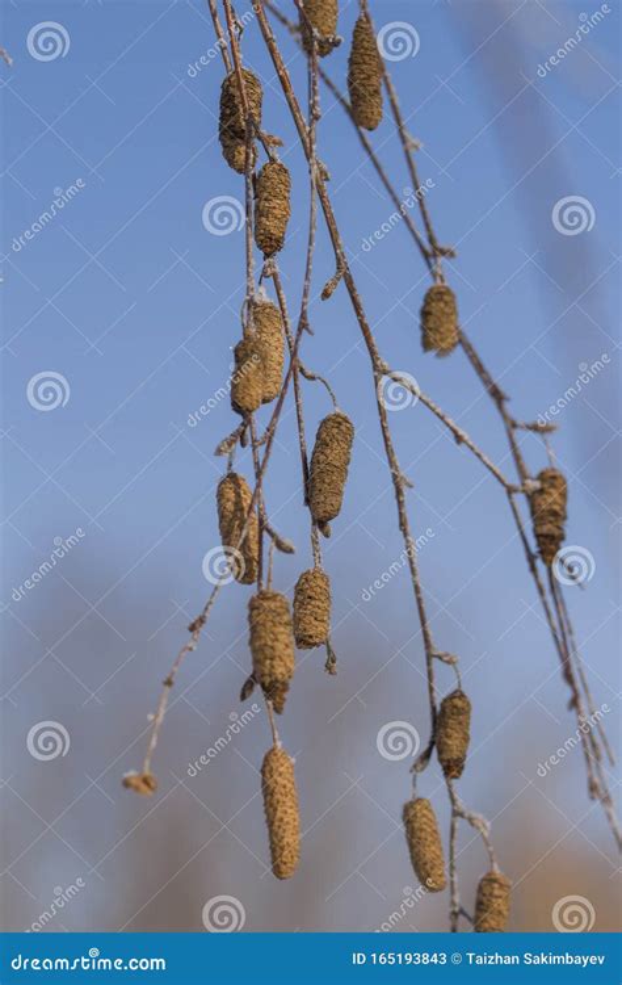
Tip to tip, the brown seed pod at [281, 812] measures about 29 millimeters.
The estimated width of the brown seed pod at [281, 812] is 7 millimeters.
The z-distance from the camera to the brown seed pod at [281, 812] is 453 millimeters.
